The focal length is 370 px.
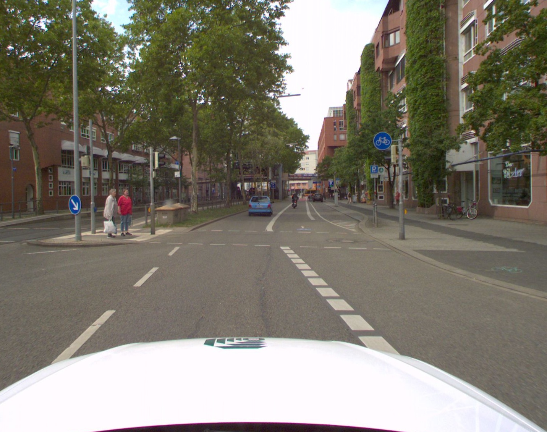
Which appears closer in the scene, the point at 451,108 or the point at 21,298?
the point at 21,298

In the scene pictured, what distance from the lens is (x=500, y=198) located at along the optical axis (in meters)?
21.9

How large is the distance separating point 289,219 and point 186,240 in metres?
10.5

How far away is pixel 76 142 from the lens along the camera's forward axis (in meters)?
50.4

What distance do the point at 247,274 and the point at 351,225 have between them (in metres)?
12.0

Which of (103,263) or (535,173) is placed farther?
(535,173)

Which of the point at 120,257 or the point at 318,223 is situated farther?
the point at 318,223

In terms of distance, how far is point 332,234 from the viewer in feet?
47.2

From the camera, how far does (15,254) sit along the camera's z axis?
8.92 metres

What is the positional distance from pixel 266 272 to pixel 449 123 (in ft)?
72.0

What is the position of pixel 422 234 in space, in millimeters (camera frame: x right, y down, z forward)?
(5223, 635, 14133)

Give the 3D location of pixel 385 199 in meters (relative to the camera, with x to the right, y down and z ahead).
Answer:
(12.67, -1.96, 45.28)

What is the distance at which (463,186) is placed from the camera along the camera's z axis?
2500 cm

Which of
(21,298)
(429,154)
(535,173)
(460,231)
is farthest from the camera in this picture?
(429,154)

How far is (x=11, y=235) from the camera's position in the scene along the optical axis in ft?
45.4

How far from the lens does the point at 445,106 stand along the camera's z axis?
24.6 metres

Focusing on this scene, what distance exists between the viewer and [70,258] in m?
8.42

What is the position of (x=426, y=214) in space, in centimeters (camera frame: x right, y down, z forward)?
(981, -18, 2580)

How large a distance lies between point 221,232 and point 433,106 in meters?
17.7

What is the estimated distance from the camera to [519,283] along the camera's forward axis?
273 inches

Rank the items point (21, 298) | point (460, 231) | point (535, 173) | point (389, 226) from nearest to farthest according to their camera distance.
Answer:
1. point (21, 298)
2. point (460, 231)
3. point (389, 226)
4. point (535, 173)

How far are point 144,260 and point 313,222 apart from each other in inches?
515

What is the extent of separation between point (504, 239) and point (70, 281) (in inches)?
503
